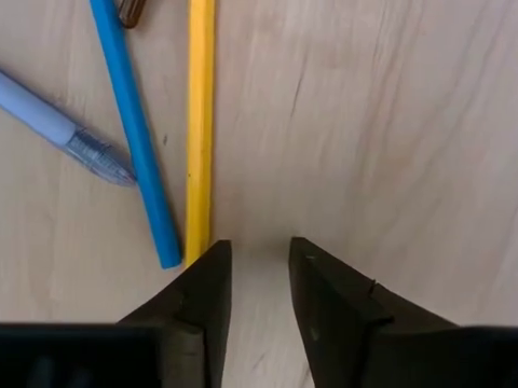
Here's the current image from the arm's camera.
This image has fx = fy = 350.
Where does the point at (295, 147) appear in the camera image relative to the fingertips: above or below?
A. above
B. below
A
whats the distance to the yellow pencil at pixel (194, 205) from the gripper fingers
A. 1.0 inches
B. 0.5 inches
A
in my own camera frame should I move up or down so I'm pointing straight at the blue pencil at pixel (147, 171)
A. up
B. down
A
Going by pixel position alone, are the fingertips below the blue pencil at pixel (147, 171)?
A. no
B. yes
B
